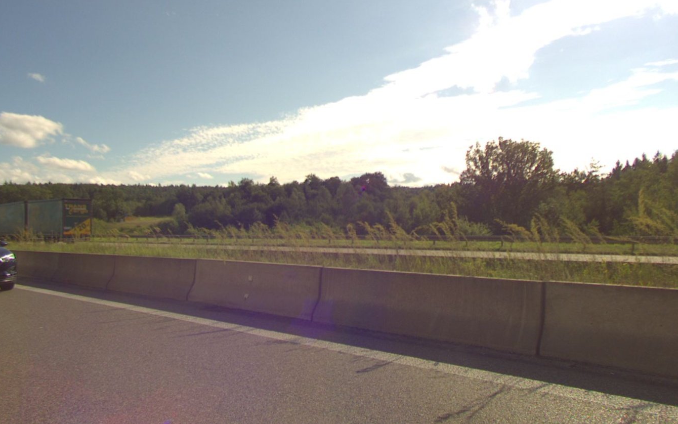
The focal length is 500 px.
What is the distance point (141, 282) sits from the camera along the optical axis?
454 inches

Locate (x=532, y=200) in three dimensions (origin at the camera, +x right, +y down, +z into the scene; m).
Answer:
(24.94, -1.39, 65.96)

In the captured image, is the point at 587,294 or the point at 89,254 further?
the point at 89,254

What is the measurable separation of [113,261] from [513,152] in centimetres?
6042

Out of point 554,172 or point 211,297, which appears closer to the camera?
point 211,297

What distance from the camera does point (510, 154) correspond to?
6593 centimetres

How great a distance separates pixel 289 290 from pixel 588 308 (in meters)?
4.65

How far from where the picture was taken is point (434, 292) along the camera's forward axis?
6.83m

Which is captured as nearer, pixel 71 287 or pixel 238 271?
pixel 238 271

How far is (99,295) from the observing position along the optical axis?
11333 millimetres

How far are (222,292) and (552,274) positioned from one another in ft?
19.4

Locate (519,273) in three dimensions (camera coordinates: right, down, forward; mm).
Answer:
(2482, 831, 7012)

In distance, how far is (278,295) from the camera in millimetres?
8633

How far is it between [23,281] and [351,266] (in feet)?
38.9

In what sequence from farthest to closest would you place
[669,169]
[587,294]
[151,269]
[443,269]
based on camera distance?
[669,169] → [151,269] → [443,269] → [587,294]

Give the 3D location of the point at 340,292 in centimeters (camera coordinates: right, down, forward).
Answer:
(2, 122, 788)

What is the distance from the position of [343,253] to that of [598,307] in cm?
528

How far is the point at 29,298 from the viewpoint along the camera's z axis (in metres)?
11.0

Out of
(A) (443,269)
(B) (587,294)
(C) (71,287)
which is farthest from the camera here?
(C) (71,287)

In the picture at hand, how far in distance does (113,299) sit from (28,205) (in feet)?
145

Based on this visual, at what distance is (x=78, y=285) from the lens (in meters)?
13.4

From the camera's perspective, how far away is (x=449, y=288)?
6.70 m

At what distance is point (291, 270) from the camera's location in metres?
8.58
